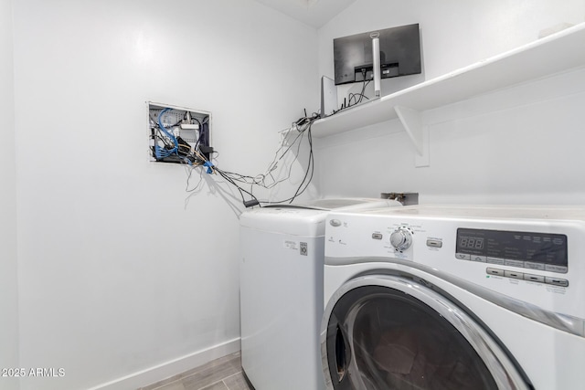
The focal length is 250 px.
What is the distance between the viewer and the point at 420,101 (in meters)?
1.35

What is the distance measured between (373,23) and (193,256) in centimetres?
198

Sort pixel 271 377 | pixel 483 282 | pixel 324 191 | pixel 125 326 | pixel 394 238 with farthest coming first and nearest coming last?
pixel 324 191, pixel 125 326, pixel 271 377, pixel 394 238, pixel 483 282

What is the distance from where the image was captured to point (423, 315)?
0.67 m

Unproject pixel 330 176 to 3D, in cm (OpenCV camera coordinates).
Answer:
(32, -15, 211)

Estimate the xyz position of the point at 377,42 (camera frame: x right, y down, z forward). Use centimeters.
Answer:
(44, -79, 131)

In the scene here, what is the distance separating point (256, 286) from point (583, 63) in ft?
5.40

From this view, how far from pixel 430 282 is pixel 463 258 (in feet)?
0.33

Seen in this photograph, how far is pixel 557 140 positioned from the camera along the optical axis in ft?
3.47

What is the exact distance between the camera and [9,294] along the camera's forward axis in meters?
1.01

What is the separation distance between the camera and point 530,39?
1.12 meters

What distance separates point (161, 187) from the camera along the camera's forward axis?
4.83 feet

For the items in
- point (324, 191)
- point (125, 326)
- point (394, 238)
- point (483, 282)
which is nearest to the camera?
point (483, 282)

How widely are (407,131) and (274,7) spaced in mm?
1419

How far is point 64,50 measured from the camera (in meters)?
1.23

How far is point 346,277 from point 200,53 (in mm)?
1618

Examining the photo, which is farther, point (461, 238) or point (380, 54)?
point (380, 54)

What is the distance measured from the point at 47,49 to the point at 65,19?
7.1 inches

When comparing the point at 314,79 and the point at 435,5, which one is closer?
the point at 435,5

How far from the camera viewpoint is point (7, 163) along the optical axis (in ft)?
3.35

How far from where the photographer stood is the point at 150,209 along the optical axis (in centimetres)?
144

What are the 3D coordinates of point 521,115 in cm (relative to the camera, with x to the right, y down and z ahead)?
(104, -36, 115)

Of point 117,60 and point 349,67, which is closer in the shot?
point 117,60
